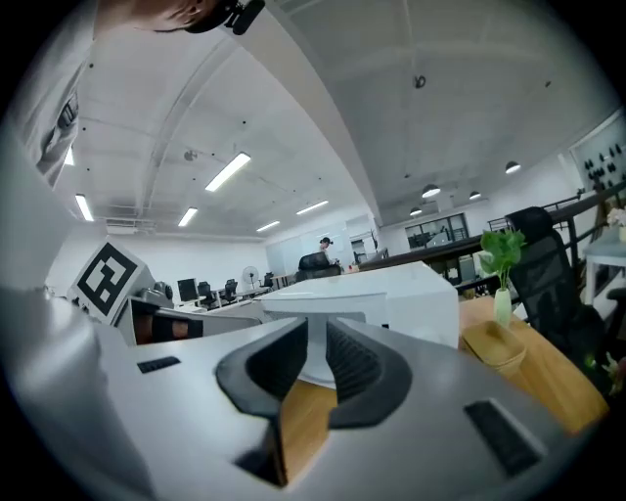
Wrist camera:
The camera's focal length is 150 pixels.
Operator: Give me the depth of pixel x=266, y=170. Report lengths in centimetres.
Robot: In camera coordinates, pixel x=266, y=170 has a depth of 278.0cm.
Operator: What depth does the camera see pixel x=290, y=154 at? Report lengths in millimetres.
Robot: Relative to the camera, pixel x=290, y=154 sits at a depth of 2498mm.
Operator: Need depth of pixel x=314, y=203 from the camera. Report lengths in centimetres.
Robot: Pixel x=314, y=203 appears at a camera distance of 436.6cm.
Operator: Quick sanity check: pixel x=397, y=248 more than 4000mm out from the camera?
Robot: yes
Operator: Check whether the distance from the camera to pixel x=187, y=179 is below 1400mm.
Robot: no
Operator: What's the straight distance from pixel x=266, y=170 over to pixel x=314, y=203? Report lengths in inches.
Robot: The vector from pixel x=266, y=170 to pixel x=314, y=203 has a length of 73.8in.
